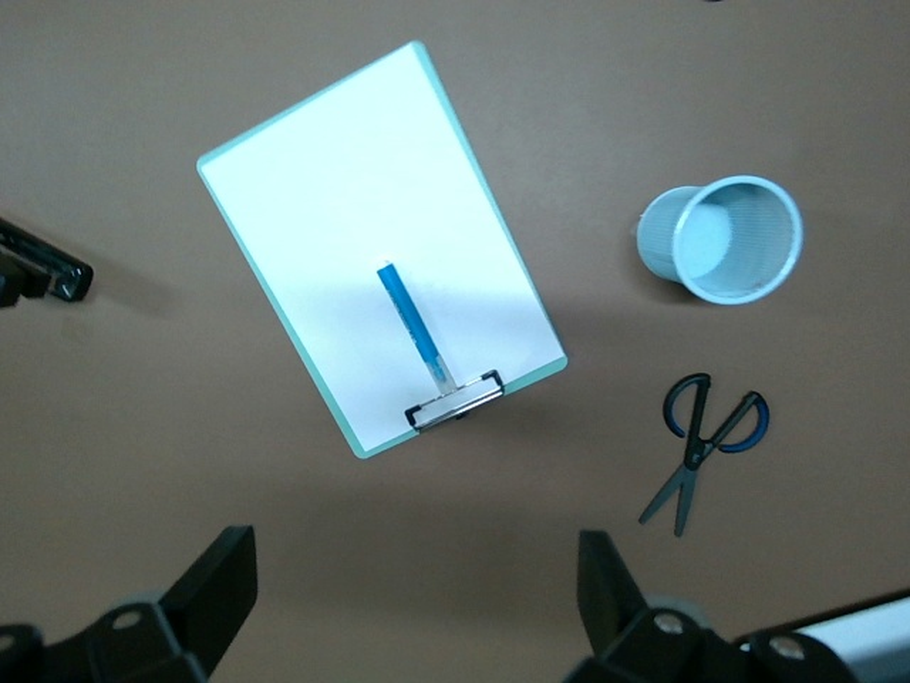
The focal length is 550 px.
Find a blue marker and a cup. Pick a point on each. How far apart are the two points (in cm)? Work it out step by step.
Blue marker: pixel (387, 273), depth ≈ 48.3 cm
Cup: pixel (725, 238), depth ≈ 47.0 cm
Offset across the image ≈ 29.3 cm
Depth offset = 48.3 − 47.0 = 1.3 cm
Straight-line distance = √(offset across the image² + depth offset²) = √(29.3² + 1.3²) = 29.3 cm
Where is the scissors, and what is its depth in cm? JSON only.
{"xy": [700, 447], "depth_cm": 51.3}
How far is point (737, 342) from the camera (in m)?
0.50
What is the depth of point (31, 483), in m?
0.55
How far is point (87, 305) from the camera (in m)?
0.51
